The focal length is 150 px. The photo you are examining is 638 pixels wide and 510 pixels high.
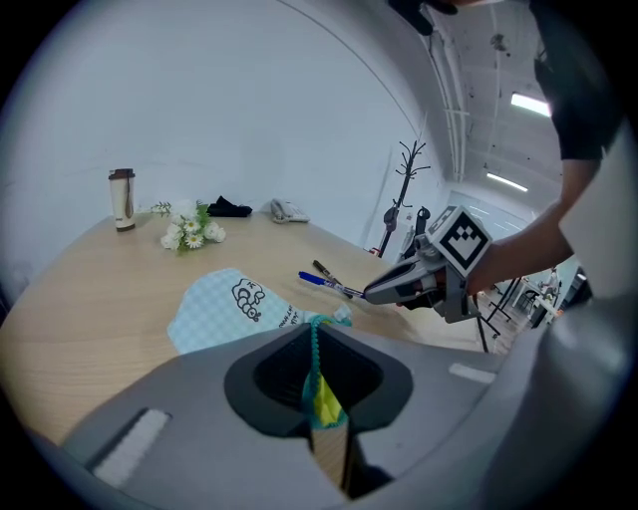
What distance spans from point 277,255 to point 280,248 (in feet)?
0.16

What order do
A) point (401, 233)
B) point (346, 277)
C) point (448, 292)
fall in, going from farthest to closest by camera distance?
1. point (401, 233)
2. point (346, 277)
3. point (448, 292)

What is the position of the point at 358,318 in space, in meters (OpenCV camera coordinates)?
(0.070, 0.112, 0.239)

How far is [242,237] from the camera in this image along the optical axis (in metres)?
0.44

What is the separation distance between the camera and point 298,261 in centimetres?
37.8

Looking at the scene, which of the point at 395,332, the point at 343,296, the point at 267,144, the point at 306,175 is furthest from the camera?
the point at 306,175

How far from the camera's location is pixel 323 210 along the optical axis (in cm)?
115.1

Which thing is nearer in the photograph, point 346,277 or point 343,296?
point 343,296

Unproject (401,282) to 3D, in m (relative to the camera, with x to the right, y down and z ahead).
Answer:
(0.116, 0.041, 0.190)

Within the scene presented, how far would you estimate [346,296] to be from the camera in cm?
28.8

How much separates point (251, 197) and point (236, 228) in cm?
35.5

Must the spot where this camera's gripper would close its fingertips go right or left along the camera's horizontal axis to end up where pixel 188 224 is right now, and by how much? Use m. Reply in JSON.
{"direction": "left", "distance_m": 0.303}

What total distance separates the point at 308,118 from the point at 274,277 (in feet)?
3.27

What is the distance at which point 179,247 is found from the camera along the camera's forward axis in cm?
28.1

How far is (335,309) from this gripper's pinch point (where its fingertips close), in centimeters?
14.7

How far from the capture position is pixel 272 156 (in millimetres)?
740

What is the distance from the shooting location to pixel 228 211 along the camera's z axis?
24.28 inches

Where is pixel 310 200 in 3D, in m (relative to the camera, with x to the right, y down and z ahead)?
(-0.049, -0.370, 1.033)

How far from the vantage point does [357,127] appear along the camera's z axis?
1.00 m

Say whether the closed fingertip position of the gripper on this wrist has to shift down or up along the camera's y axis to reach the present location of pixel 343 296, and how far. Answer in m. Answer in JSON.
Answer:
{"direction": "down", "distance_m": 0.033}

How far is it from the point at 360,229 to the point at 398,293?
1497mm

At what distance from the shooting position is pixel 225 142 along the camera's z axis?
0.56m

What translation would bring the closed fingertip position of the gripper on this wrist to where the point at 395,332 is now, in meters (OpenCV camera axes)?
(0.125, 0.083, 0.113)

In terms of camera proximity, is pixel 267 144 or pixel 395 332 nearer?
pixel 395 332

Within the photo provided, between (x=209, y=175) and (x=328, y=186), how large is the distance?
79.3 cm

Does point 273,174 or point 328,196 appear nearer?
point 273,174

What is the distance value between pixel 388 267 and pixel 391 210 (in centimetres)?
123.7
